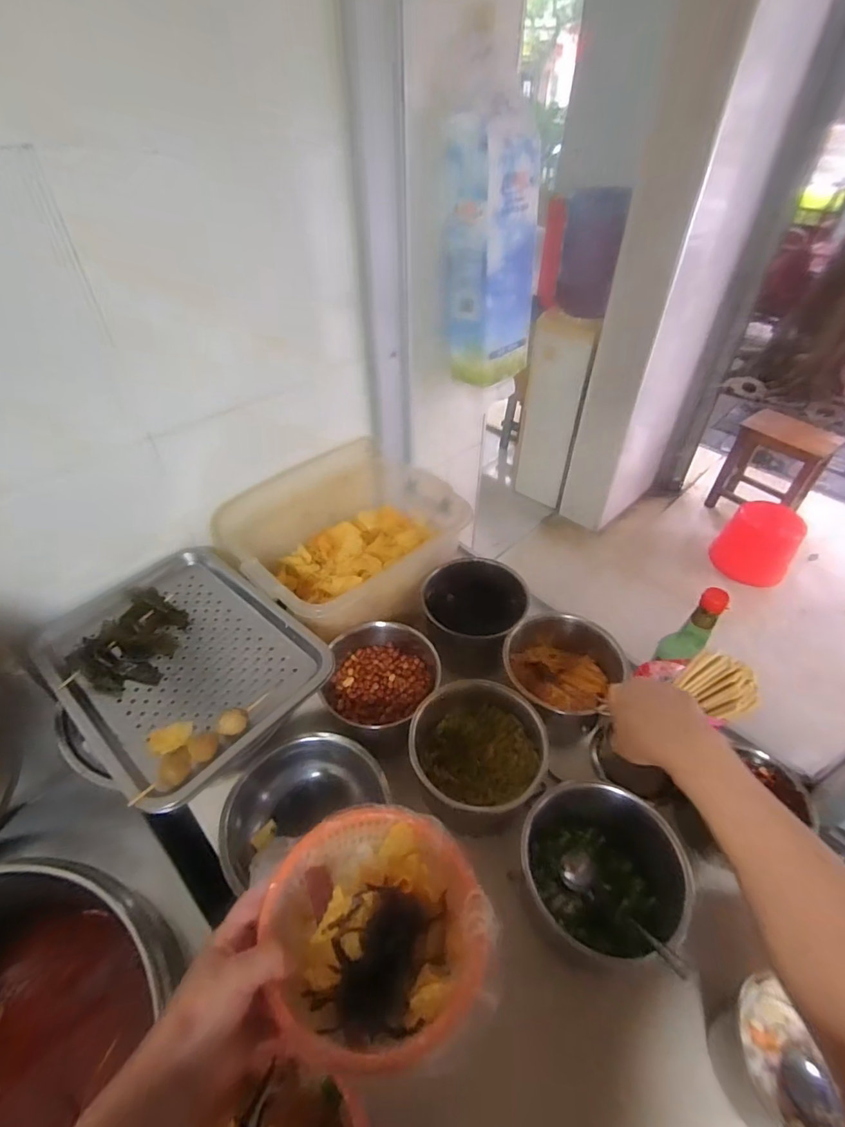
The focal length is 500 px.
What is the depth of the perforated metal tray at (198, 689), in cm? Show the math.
Edges: (118, 791), (325, 644)
Real span: about 33.5 cm
Span in pixels = sqrt((325 - 118)^2 + (791 - 644)^2) = 254 px
Distance from the camera = focal length * real span / span in pixels = 500 * 33.5 / 254 = 65.9 cm
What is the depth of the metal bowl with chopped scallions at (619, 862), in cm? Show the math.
Edges: (604, 783), (606, 964)
Real span: about 21.3 cm
Span in pixels = sqrt((606 - 604)^2 + (964 - 783)^2) = 181 px
Distance from the camera = focal length * real span / span in pixels = 500 * 21.3 / 181 = 58.8 cm
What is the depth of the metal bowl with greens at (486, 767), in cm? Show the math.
Edges: (477, 679), (477, 835)
Real span: about 20.8 cm
Span in pixels = 835 - 679 = 156 px
Distance from the camera = focal length * real span / span in pixels = 500 * 20.8 / 156 = 66.7 cm
